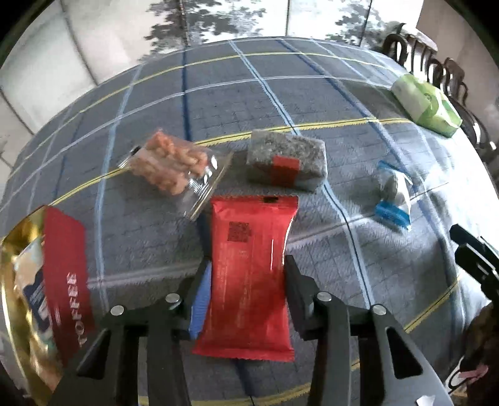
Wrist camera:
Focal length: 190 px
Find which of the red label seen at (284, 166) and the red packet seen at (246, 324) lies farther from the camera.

the red label

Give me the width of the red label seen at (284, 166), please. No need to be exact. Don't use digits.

eighteen millimetres

